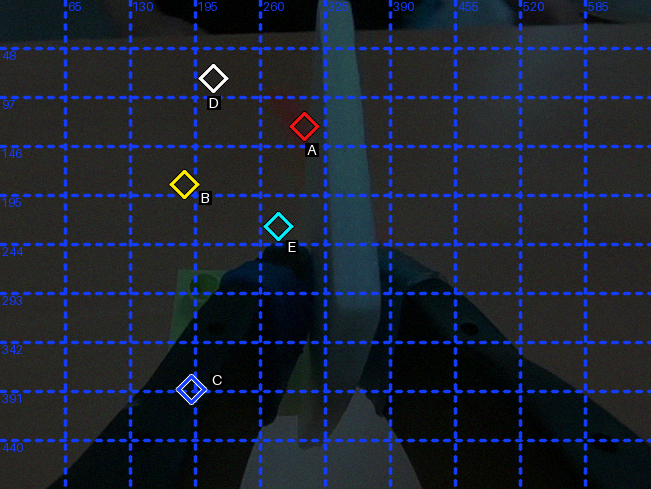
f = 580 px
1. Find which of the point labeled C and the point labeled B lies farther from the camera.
the point labeled B
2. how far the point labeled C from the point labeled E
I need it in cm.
25.3 centimetres
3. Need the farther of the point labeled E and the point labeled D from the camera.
the point labeled D
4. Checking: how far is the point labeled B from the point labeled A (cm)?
10.7 centimetres
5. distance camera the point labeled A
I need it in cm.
40.4 centimetres
